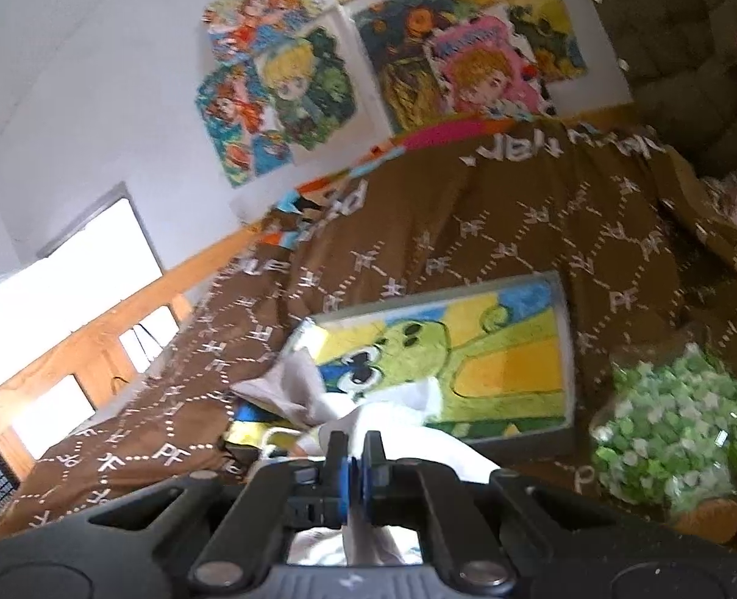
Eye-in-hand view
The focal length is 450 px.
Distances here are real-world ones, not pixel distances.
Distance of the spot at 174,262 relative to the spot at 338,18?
around 1095 millimeters
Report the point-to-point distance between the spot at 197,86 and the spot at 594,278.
around 1346 millimeters
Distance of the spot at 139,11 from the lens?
around 1235 millimeters
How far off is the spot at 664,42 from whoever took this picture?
around 552 millimeters
